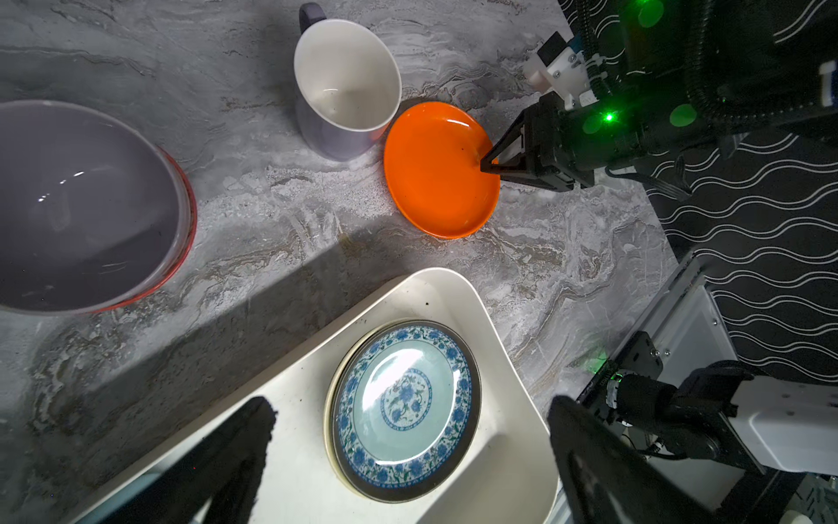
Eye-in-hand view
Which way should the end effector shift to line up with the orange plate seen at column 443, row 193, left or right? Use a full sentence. To center on the orange plate seen at column 443, row 193, the arm must translate right.
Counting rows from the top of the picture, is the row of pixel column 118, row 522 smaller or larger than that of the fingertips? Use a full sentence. The row number is larger for pixel column 118, row 522.
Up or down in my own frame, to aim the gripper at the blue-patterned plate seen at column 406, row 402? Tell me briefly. Move the gripper down.
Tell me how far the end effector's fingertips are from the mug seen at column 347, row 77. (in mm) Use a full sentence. From the end effector fingertips to the mug seen at column 347, row 77 it is 290 mm.
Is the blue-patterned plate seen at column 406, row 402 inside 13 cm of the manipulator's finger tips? No
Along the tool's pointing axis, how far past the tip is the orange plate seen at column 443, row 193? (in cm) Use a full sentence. Along where the gripper points, the separation between its tips and the orange plate seen at column 443, row 193 is 28.2 cm.
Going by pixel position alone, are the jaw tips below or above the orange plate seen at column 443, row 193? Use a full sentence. In the frame, the jaw tips are below the orange plate seen at column 443, row 193.
